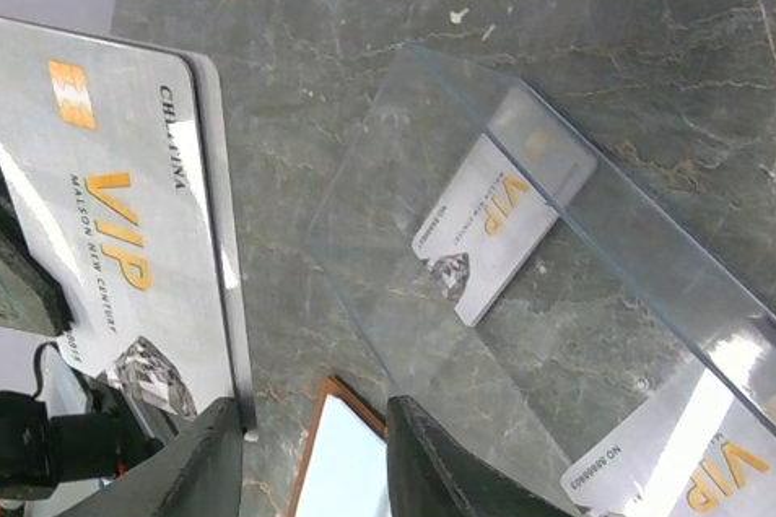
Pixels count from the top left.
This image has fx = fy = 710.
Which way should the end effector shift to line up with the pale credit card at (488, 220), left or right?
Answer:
right
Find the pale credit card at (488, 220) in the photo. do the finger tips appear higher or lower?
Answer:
lower
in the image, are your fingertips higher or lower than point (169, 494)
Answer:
higher
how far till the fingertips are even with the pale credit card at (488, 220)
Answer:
14.4 cm
